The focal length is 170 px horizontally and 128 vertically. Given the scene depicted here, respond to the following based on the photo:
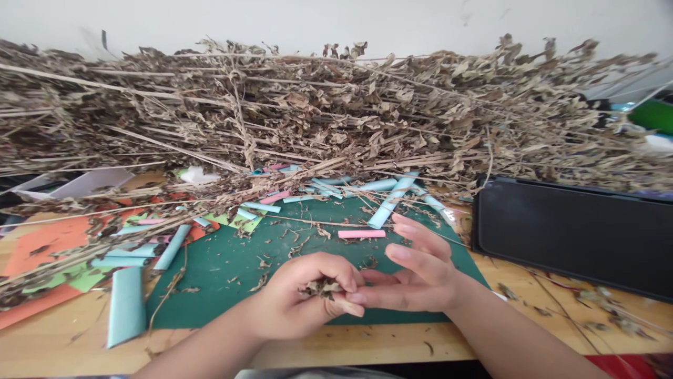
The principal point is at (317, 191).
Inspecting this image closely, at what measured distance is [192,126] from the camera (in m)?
0.28

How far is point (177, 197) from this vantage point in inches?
13.02

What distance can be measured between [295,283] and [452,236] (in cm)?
27.9

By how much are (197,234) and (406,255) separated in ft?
1.05

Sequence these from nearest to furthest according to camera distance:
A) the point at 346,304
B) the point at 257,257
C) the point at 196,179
the point at 346,304 → the point at 257,257 → the point at 196,179

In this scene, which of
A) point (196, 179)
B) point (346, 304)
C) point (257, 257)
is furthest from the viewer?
point (196, 179)

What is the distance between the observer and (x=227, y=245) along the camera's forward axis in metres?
0.27

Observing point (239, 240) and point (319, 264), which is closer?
point (319, 264)

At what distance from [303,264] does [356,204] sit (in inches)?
8.59

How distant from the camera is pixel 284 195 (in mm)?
321

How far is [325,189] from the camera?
1.050 feet

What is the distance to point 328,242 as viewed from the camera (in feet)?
0.87

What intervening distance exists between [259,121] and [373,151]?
223 mm

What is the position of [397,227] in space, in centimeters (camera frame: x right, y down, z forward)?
(5.8, 3.5, 12.1)

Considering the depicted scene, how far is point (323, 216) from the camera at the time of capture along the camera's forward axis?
300 millimetres

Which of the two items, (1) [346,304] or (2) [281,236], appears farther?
(2) [281,236]

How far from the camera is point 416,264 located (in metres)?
0.10

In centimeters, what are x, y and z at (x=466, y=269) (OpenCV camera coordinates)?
(20.9, 14.5, 23.5)

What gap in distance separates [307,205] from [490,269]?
0.30 metres

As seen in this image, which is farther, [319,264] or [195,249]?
[195,249]

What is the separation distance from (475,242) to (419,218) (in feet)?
0.27

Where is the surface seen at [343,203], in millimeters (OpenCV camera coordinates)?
(50, 30, 317)

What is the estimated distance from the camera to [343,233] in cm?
26.8
